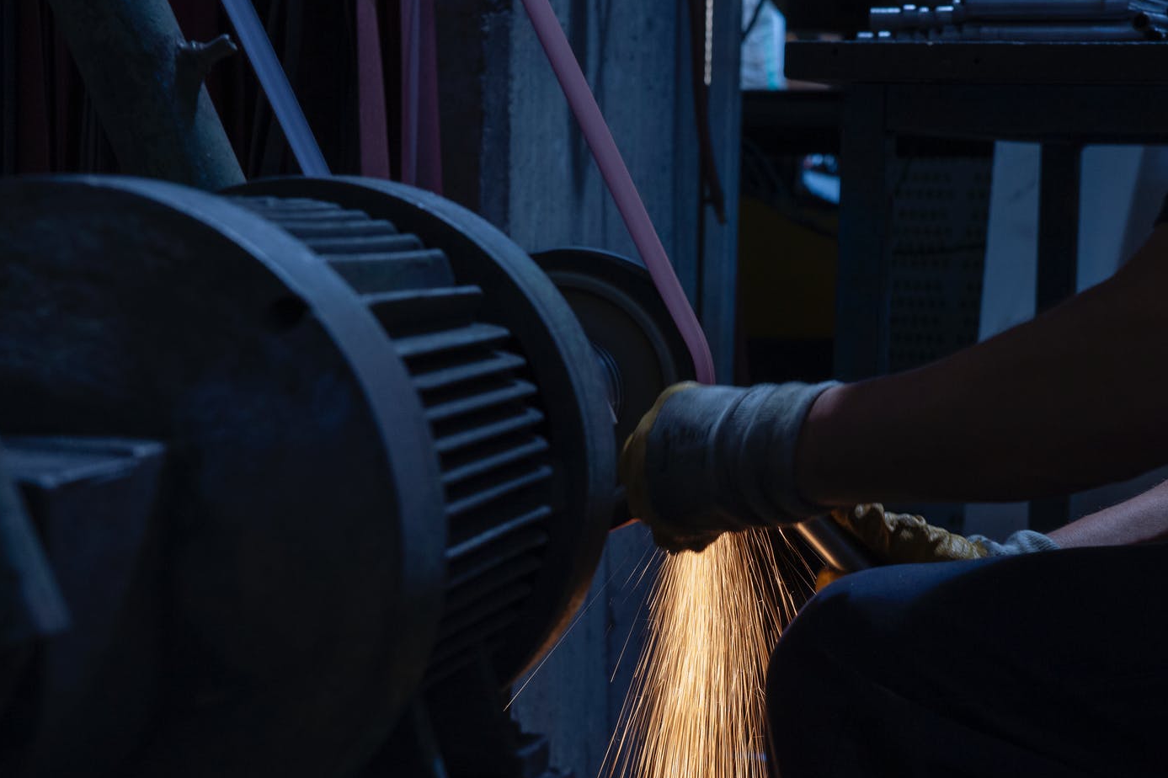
How far into the scene is the work glove located at <921, 540>, counting from the camera, in metres?
Answer: 1.91 m.
